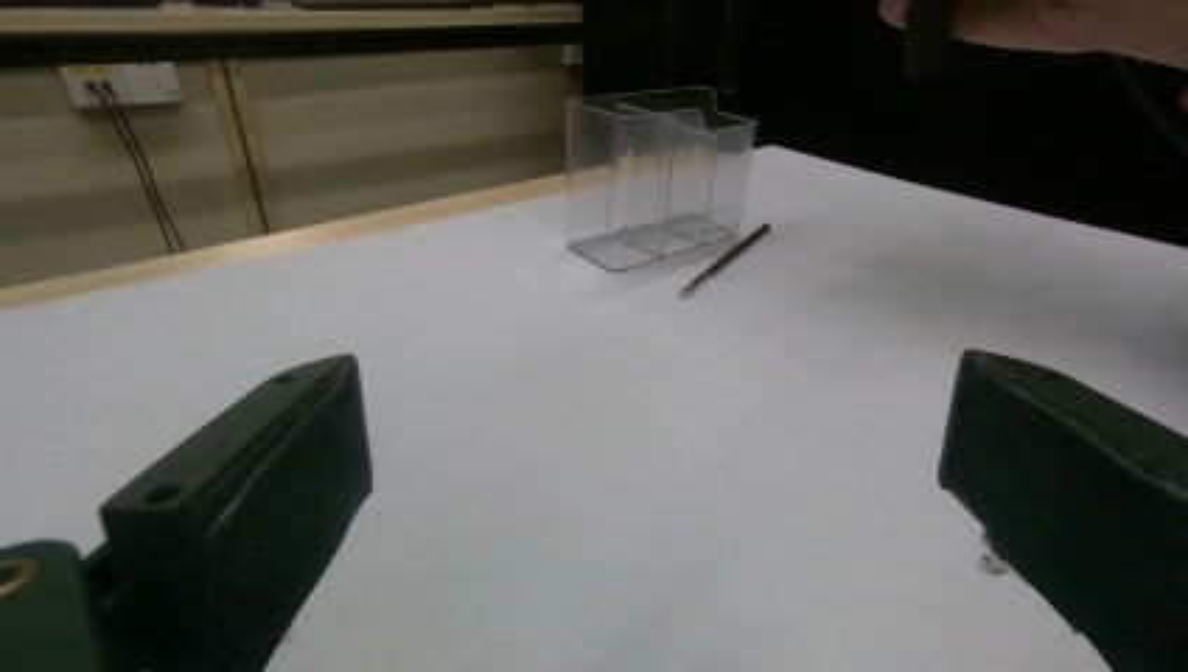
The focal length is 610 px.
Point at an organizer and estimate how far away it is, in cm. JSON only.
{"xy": [657, 158], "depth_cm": 37.6}
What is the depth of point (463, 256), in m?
0.415
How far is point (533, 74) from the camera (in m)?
1.747
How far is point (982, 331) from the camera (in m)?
0.355
